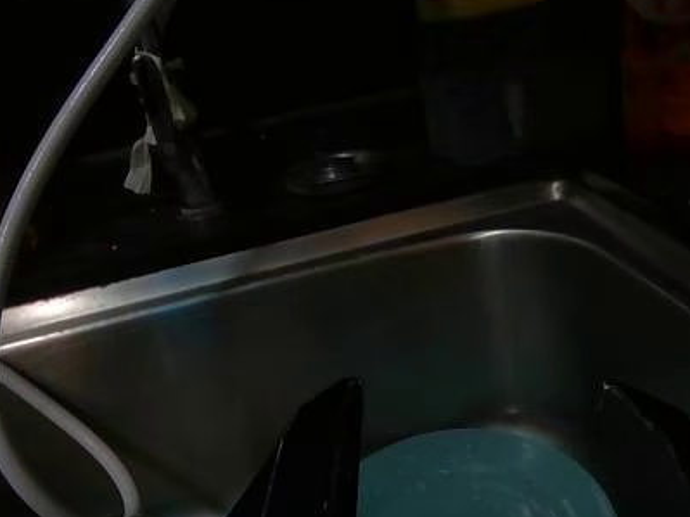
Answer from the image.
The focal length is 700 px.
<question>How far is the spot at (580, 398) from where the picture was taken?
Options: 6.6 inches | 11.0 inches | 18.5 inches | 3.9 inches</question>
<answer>18.5 inches</answer>
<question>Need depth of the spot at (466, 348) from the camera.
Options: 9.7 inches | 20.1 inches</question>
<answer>20.1 inches</answer>
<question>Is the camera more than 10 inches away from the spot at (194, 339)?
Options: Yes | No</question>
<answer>Yes</answer>
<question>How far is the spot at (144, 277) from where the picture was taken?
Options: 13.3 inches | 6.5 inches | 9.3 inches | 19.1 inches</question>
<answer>19.1 inches</answer>
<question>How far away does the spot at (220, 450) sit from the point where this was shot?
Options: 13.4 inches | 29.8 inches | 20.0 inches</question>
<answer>20.0 inches</answer>
